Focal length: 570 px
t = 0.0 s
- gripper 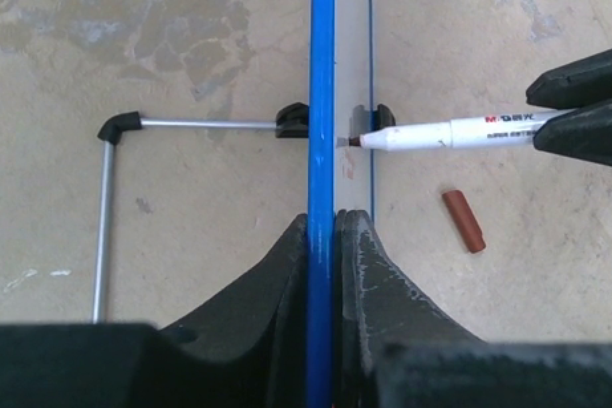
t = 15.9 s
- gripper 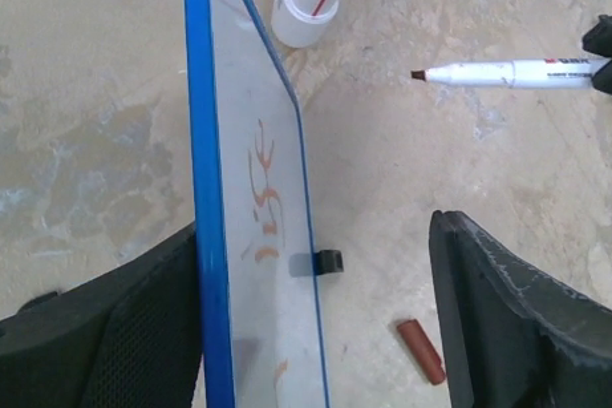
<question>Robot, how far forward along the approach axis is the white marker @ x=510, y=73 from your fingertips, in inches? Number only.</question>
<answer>2.2</answer>
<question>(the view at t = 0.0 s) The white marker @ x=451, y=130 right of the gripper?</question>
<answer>yes</answer>
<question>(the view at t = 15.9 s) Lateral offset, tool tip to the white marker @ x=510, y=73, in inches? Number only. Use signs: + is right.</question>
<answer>+2.2</answer>
